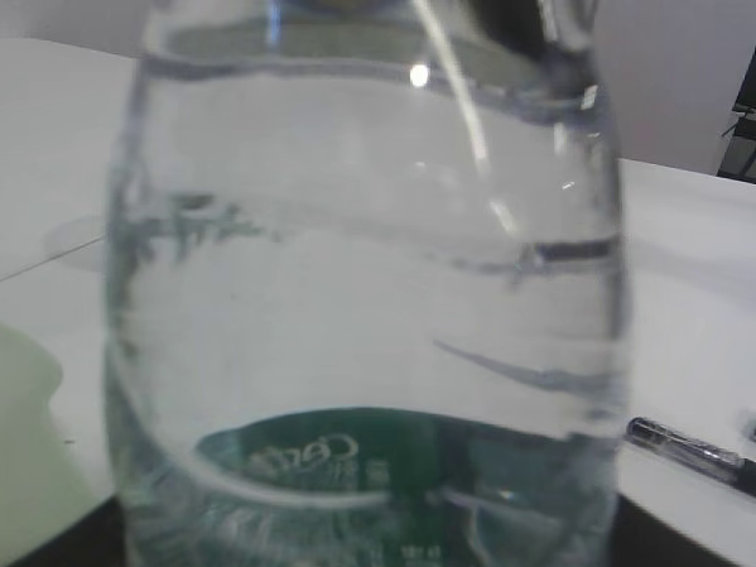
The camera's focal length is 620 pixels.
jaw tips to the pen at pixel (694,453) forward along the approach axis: 9.1 centimetres
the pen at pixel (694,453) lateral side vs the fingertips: right
